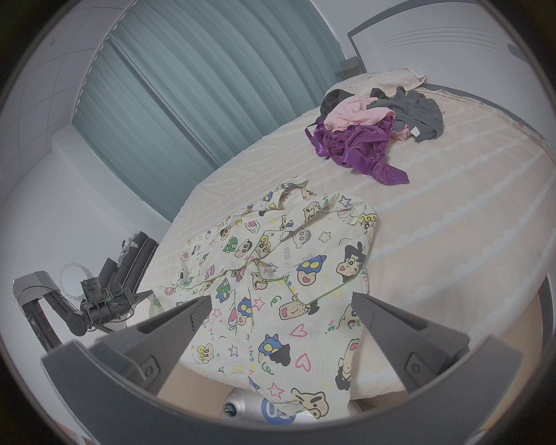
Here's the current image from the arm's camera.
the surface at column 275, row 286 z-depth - 23.3 centimetres.
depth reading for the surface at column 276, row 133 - 102.6 centimetres.
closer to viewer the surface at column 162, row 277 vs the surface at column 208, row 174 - The surface at column 162, row 277.
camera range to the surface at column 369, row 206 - 21.4 centimetres.
